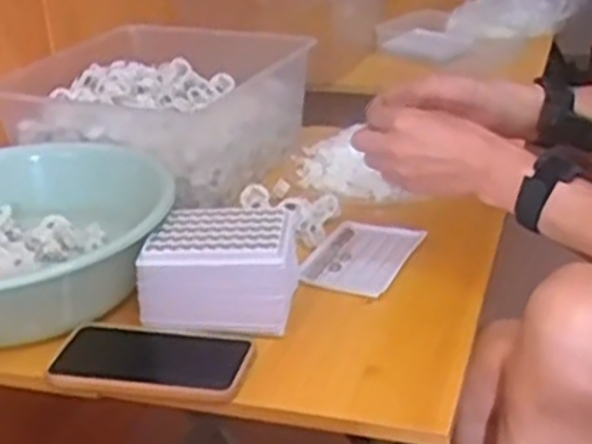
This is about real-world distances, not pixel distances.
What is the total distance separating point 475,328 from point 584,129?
237mm

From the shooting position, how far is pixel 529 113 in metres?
0.90

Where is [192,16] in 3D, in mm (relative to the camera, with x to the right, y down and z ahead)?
(-155, -310, 1376)

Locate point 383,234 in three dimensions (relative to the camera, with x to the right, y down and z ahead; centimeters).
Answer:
(8.9, 1.2, 92.4)

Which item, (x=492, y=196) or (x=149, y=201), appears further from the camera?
(x=149, y=201)

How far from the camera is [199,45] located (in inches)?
45.47

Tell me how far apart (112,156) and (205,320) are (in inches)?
8.37

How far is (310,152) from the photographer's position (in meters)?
1.10

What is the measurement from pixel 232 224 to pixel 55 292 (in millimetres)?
167

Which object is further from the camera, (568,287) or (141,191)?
(141,191)

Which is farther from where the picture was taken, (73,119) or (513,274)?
(73,119)

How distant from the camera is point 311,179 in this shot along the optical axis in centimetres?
104.7

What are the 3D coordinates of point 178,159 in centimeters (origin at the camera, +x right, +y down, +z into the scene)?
(-12.2, -6.5, 95.2)

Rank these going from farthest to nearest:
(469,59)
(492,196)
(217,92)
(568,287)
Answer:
(469,59)
(217,92)
(492,196)
(568,287)

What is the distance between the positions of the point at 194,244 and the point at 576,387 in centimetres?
33.8

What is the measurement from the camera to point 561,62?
6.663 feet

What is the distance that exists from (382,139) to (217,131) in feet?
0.77

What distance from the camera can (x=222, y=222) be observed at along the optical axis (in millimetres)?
820

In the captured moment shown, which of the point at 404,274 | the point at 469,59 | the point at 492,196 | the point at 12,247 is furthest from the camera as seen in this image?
the point at 469,59

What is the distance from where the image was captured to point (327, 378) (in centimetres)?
74.6

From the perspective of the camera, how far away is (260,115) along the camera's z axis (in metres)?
1.06

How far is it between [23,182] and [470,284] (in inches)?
18.29

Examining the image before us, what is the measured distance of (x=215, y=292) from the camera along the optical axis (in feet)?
2.56
